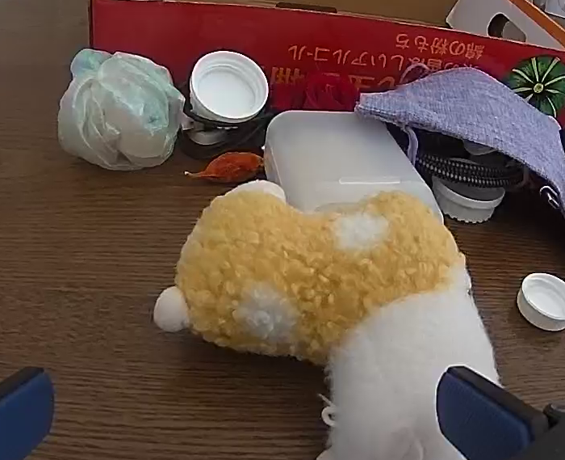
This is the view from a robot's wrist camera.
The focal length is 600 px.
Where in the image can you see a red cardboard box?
[332, 39]

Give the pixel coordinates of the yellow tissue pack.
no yellow tissue pack in view

